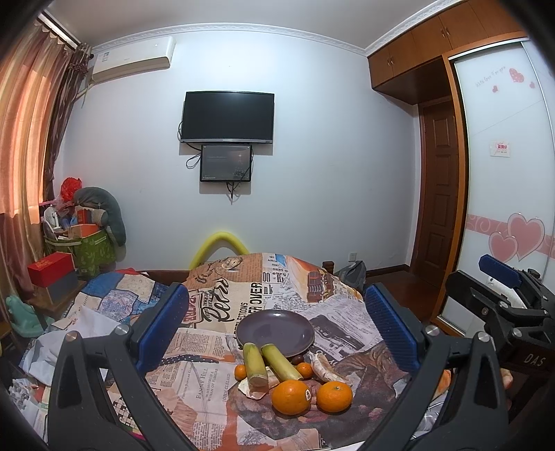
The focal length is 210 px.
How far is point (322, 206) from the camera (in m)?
1.869
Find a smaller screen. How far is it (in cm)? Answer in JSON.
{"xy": [225, 163], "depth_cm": 153.3}
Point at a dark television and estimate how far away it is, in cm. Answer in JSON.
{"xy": [228, 116], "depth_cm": 146.4}
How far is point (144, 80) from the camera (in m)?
1.277
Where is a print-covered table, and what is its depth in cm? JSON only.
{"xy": [214, 378], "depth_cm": 31.9}
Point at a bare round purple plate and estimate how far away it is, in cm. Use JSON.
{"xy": [275, 329], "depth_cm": 51.0}
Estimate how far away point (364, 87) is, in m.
1.744
